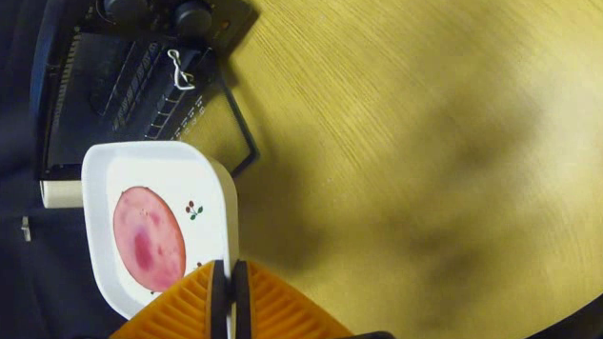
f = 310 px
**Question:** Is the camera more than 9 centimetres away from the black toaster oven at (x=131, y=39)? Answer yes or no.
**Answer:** yes

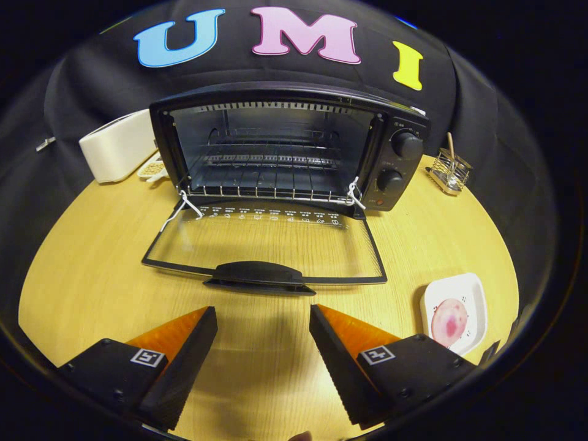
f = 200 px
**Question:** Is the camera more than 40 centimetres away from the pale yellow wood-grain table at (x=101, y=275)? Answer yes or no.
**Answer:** no

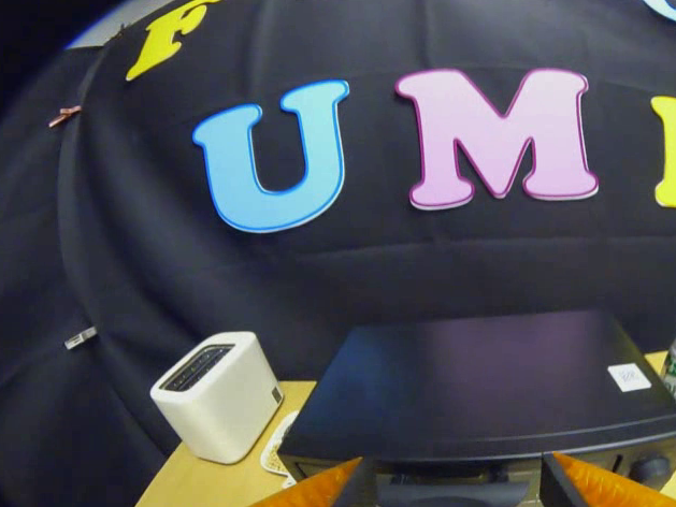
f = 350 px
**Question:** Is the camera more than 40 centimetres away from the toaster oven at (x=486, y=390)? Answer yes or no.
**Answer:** no

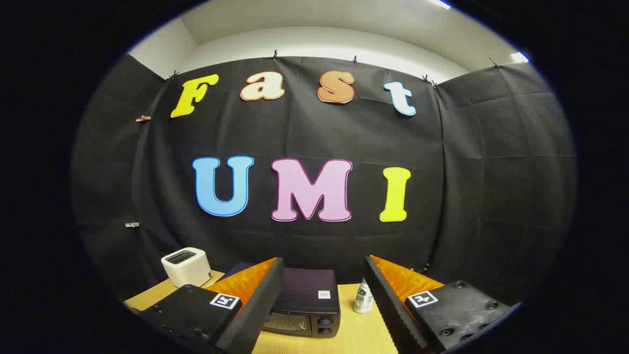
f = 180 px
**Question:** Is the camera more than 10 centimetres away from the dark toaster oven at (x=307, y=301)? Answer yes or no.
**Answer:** yes

